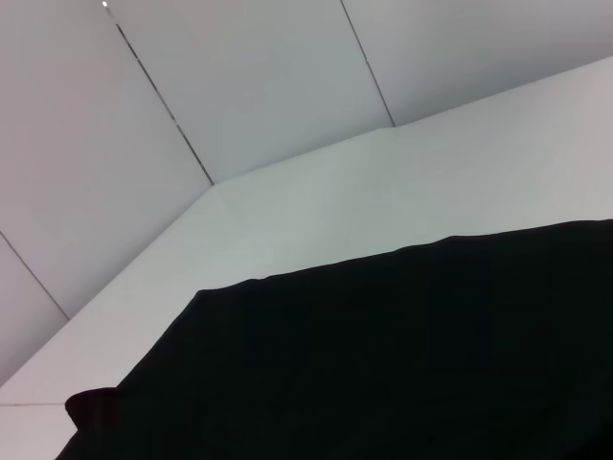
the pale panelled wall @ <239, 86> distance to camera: 100 cm
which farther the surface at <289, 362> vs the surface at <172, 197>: The surface at <172, 197>
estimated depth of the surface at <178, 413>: 52 cm
